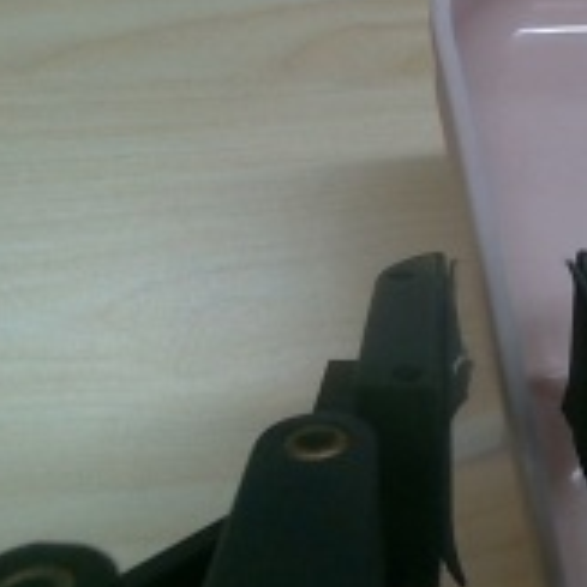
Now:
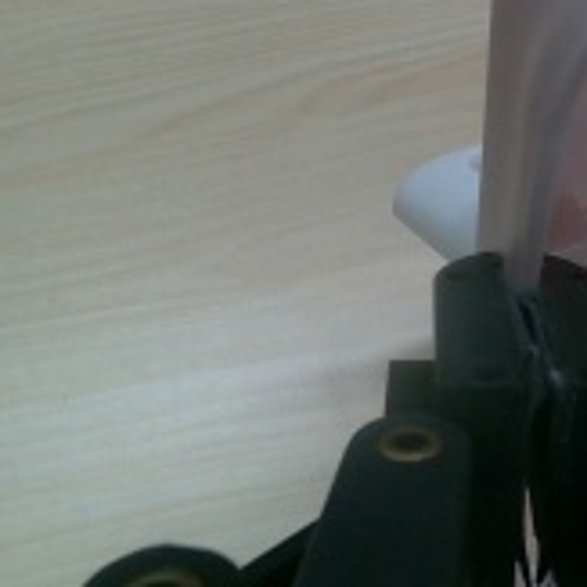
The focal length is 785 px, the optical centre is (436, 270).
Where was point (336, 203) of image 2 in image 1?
[319, 234]
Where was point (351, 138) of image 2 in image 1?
[357, 129]
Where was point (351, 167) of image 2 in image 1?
[351, 177]
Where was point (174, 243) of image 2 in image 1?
[34, 263]
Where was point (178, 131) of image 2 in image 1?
[69, 68]
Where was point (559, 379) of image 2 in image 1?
on the gripper
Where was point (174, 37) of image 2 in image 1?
out of view
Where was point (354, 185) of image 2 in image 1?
[352, 208]
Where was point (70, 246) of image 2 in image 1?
out of view
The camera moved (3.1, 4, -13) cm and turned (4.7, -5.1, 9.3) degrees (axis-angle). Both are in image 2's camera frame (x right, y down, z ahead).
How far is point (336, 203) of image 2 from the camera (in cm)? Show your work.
Match in image 1: (319, 234)
Lens distortion: small
Without the rotation = (319, 234) rotated by (-4.7, 5.1, -9.3) degrees = (390, 312)
Disparity in y = 312 - 203 = 109 px
Pixels from centre = 312 - 270 = 42 px
Depth = (focal length * move down - pixels from centre * move ahead) / disparity = (785 * 4 - 42 * (-13)) / 109 = (3140 - (-546)) / 109 = 3686 / 109 = 33.8 cm
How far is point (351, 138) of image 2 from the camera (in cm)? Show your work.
Match in image 1: (357, 129)
Lens distortion: small
Without the rotation = (357, 129) rotated by (-4.7, 5.1, -9.3) degrees = (411, 204)
Disparity in y = 204 - 138 = 66 px
Pixels from centre = 204 - 270 = -66 px
Depth = (focal length * move down - pixels from centre * move ahead) / disparity = (785 * 4 - (-66) * (-13)) / 66 = (3140 - 858) / 66 = 2282 / 66 = 34.6 cm
